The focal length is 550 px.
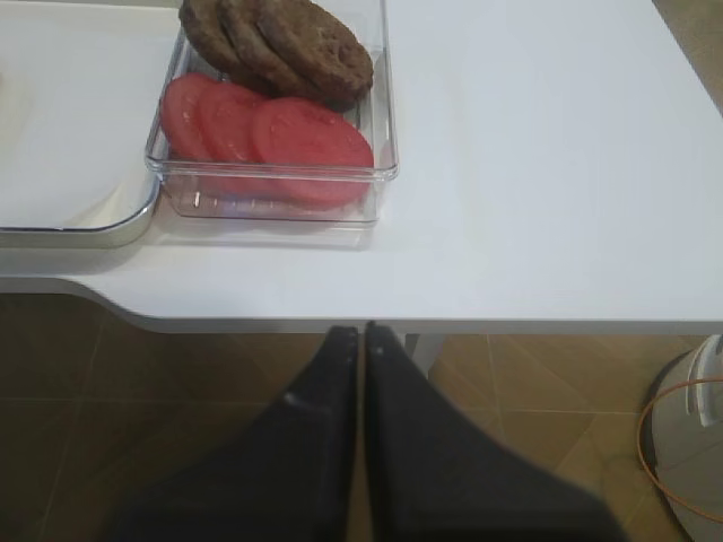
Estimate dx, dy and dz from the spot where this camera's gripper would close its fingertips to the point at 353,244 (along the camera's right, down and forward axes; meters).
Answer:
(-0.006, -0.038, 0.179)

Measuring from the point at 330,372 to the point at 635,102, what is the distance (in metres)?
0.382

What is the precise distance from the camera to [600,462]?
869 millimetres

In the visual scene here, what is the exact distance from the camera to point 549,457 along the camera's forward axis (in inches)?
34.05

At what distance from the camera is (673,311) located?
29.3 centimetres

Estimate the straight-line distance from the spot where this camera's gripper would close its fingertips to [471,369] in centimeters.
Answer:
85.6

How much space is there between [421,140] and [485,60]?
10.4 centimetres

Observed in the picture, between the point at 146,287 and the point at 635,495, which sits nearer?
the point at 146,287

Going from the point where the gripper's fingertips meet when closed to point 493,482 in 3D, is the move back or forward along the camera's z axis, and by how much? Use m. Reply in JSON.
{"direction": "back", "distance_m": 0.060}

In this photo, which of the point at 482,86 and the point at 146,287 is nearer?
the point at 146,287

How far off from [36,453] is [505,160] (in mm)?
774

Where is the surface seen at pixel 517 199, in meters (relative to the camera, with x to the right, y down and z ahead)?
(0.091, -0.033, 0.329)

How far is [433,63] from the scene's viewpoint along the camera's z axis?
400mm

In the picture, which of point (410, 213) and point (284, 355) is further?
point (284, 355)

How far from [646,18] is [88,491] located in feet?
2.800

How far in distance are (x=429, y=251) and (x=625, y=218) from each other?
123mm

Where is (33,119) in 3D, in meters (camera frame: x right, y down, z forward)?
(-0.195, -0.079, 0.327)

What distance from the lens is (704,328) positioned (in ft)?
0.981

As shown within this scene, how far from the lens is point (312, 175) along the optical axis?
0.893ft

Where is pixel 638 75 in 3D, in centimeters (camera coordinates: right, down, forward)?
(20.4, -13.3, 41.4)

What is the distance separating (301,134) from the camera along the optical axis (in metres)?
0.296

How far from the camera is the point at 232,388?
85.7 cm

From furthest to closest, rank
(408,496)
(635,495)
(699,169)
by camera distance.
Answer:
(635,495), (699,169), (408,496)

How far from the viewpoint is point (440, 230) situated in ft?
1.014

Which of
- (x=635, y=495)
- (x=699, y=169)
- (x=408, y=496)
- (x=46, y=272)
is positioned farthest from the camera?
(x=635, y=495)

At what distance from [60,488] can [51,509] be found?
28 millimetres

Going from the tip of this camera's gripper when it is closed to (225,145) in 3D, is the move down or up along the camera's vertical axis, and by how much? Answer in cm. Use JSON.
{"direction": "up", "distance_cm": 8.8}
